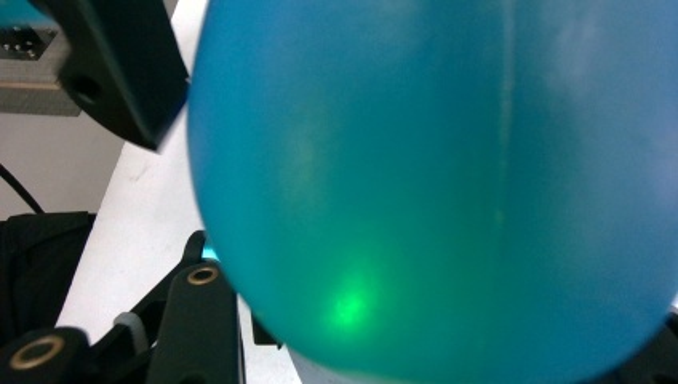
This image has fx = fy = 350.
Of the two, the spot at pixel (x=32, y=120) and the spot at pixel (x=29, y=61), which is closest to the camera?
Answer: spot at pixel (x=32, y=120)
Under 20 in from the camera, the spot at pixel (x=31, y=322)?
Answer: yep
distance from camera to the spot at pixel (x=147, y=247), in inches? Number only.
Answer: 10.2
For this image, determine the depth of the spot at pixel (x=179, y=184). [inches] Number only.
Answer: 11.4
